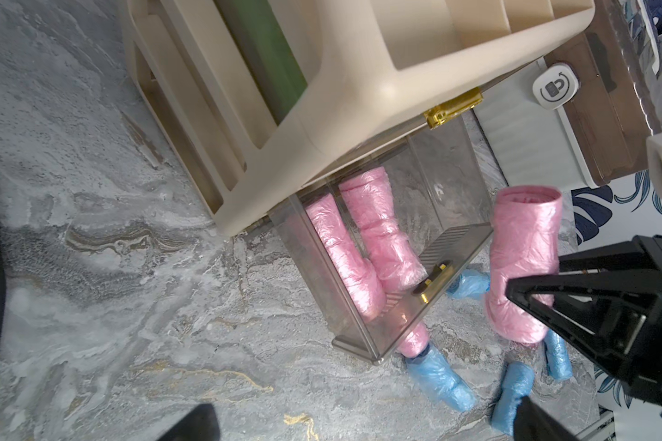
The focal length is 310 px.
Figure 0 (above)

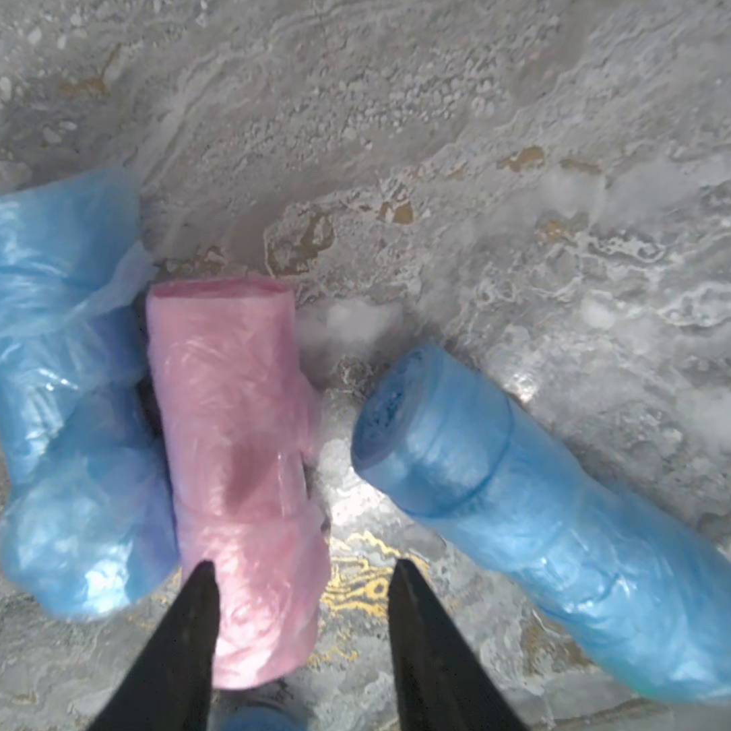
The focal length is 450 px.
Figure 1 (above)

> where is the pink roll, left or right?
left
